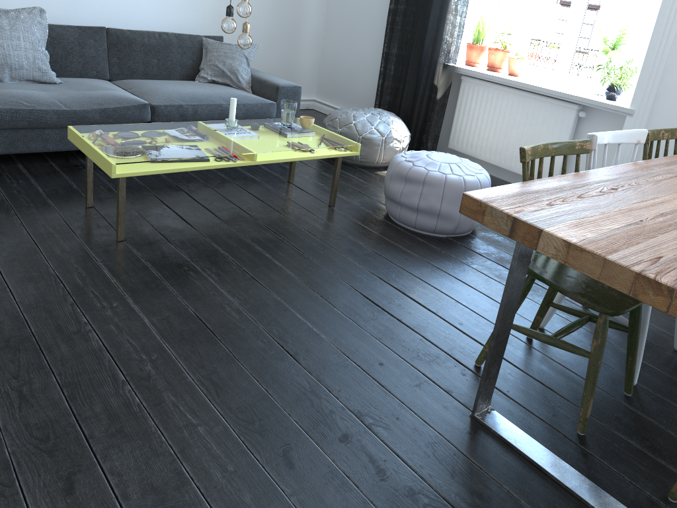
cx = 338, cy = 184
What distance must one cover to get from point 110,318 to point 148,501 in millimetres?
815

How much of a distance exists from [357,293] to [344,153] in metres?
0.99

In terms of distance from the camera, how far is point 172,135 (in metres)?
11.2

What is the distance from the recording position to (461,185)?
3119mm

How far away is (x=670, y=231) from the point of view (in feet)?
5.29

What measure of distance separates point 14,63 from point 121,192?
1575 mm

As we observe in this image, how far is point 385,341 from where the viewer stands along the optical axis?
2.18 metres

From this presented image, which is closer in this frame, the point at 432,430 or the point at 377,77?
the point at 432,430

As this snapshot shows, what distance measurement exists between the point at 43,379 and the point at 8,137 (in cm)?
196

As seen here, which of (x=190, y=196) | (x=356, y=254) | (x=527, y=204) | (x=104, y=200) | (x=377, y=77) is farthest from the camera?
(x=377, y=77)

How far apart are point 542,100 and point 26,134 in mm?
3304

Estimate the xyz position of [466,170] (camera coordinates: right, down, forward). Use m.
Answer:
(0.71, -0.08, 3.25)

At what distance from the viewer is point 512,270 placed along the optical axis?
5.49 ft

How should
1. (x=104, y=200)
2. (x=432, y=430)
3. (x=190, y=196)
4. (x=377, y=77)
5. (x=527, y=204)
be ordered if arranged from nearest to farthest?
1. (x=527, y=204)
2. (x=432, y=430)
3. (x=104, y=200)
4. (x=190, y=196)
5. (x=377, y=77)

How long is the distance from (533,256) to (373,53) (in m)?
3.61

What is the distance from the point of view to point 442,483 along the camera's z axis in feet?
5.16

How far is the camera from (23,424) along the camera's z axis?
1560 millimetres

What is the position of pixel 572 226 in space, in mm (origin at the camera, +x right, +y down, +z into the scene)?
(617, 111, 1534)

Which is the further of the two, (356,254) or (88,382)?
(356,254)

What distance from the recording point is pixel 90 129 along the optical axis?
37.4 ft

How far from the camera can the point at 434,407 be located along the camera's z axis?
186 cm

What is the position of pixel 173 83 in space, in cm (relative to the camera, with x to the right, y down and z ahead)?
(-121, -74, 427)

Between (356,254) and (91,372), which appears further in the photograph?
(356,254)
